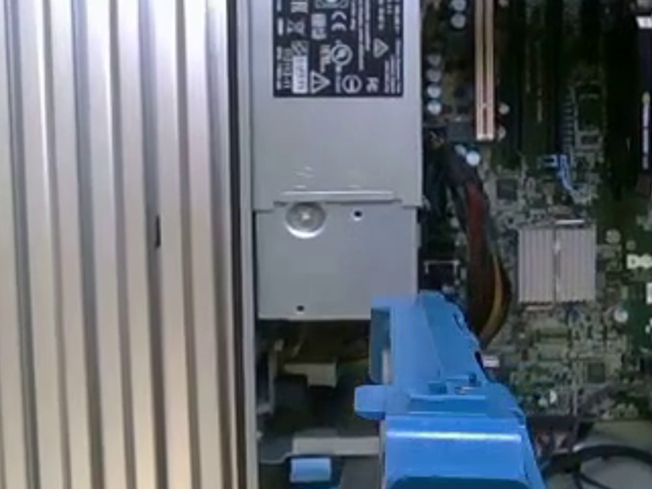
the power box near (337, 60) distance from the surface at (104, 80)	9.0 in
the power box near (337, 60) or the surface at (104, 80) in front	the power box near (337, 60)
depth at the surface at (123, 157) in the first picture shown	19.6 in
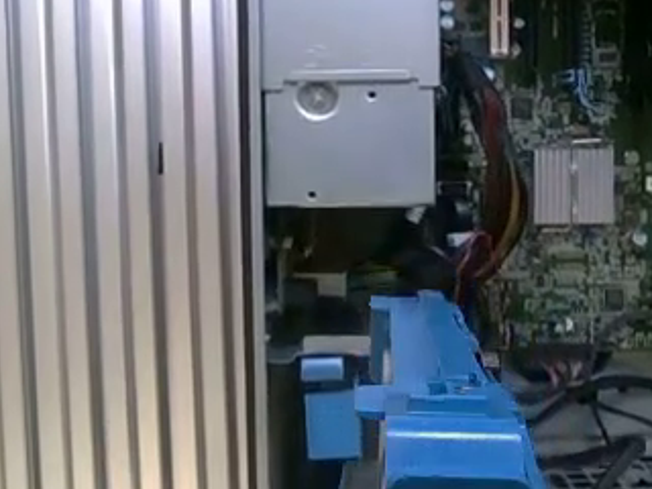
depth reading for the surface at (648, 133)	17.3 in
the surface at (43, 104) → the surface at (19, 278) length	4.1 in
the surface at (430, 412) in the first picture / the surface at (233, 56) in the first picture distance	8.7 in
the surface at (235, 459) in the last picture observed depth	19.3 in
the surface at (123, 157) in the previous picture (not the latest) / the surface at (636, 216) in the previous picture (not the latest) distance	12.1 in
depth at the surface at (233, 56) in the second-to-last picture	12.4 in
